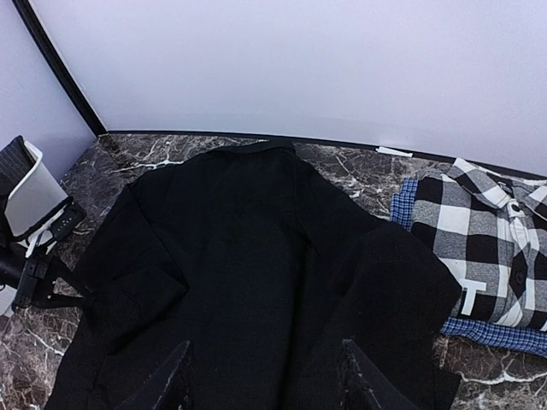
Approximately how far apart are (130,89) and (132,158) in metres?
0.172

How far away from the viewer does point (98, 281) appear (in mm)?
401

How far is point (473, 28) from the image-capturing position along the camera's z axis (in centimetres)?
26.8

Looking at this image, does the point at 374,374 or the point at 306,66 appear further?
the point at 306,66

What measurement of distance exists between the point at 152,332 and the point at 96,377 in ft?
0.382

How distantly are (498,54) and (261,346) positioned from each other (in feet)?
1.599

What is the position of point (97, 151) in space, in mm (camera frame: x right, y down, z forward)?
(-457, -147, 700)

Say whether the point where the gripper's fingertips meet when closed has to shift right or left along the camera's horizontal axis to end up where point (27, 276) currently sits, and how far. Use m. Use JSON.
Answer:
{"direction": "left", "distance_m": 0.275}

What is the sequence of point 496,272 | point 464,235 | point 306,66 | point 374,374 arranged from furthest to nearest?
point 306,66
point 464,235
point 496,272
point 374,374

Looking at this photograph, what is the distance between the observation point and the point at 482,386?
0.215m

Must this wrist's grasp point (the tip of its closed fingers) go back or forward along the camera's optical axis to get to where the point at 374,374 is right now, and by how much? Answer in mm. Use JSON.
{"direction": "back", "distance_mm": 26}

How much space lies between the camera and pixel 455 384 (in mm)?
226

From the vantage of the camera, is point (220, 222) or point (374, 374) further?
point (220, 222)

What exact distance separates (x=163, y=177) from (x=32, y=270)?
31.2 centimetres

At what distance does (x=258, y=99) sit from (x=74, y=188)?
496 mm

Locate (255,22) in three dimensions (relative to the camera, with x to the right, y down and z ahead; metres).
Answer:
(-0.016, -0.284, 0.394)

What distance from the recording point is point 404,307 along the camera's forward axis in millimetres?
247

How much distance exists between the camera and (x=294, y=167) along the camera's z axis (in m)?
0.448

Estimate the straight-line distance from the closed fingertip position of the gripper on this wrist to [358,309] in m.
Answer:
0.184

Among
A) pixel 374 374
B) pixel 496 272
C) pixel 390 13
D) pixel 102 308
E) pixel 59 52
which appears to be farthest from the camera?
pixel 59 52

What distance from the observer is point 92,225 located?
1.687ft

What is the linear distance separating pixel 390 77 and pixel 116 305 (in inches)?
20.64

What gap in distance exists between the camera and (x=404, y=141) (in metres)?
0.465

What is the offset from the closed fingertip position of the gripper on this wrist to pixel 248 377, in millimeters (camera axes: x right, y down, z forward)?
(-19, 136, 188)

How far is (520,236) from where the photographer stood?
0.784ft

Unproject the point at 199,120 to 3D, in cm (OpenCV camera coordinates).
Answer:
(-14.7, -19.1, 62.4)

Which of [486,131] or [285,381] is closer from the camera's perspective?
[285,381]
